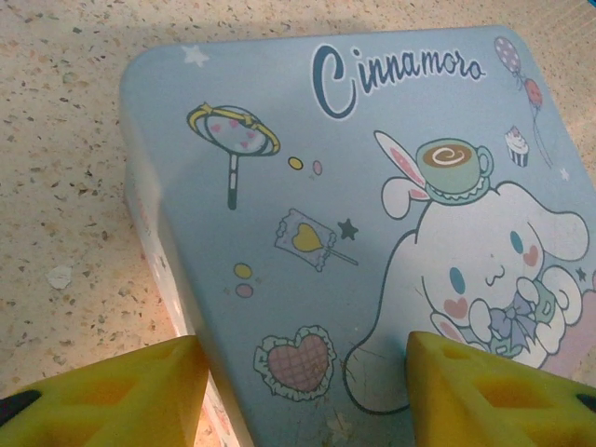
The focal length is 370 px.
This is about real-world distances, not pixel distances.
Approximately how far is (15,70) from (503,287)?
19.5cm

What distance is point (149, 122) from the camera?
0.084 meters

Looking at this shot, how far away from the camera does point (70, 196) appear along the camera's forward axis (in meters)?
0.136

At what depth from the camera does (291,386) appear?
8.2 centimetres

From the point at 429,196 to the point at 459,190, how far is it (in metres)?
0.014

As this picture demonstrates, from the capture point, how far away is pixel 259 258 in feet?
0.283

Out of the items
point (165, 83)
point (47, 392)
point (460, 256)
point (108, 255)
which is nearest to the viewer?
point (47, 392)

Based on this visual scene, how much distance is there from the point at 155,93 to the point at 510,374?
97 millimetres

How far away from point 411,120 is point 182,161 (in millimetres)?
76

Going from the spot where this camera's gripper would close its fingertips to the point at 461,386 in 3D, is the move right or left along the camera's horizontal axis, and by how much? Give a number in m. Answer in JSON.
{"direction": "right", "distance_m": 0.028}

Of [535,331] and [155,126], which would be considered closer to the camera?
[155,126]

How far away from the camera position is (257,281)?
85 mm

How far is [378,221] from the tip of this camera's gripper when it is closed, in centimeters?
4.3

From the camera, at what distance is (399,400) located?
0.093m

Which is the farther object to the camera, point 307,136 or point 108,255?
point 108,255

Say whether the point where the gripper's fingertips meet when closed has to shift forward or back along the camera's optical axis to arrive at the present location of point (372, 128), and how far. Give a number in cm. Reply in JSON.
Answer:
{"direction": "forward", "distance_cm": 1.9}

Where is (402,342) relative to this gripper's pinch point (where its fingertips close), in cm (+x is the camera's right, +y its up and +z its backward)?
(2.7, 0.3, -0.4)

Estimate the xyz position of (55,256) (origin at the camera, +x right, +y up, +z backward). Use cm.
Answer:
(-8.6, -1.2, -12.9)

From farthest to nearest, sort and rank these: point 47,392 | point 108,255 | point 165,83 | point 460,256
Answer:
1. point 108,255
2. point 460,256
3. point 165,83
4. point 47,392

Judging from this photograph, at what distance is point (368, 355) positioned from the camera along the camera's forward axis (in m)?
0.092

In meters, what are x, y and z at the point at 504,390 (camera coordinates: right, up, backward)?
(0.041, -0.033, -0.071)

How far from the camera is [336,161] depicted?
4.05 inches

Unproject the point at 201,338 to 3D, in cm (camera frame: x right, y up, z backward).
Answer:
(-2.2, -2.7, -8.7)

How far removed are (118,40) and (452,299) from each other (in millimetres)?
171

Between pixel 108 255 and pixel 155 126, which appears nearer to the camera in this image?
pixel 155 126

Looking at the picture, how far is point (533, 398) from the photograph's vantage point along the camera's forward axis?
0.065m

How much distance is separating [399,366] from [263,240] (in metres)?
0.049
